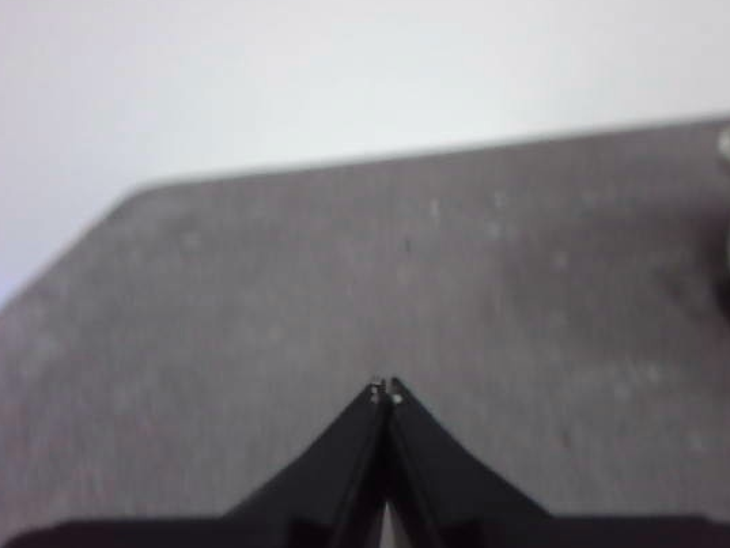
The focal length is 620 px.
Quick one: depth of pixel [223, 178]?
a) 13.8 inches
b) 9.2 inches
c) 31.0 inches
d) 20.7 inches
c
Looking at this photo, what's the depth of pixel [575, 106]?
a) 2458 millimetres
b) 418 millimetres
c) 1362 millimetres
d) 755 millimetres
d
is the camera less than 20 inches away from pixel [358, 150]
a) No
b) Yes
a
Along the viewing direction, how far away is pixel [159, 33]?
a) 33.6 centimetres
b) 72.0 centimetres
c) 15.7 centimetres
b
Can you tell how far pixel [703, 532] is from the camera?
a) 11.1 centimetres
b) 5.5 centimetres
b
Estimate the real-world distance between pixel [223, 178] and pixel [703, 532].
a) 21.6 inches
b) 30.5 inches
b
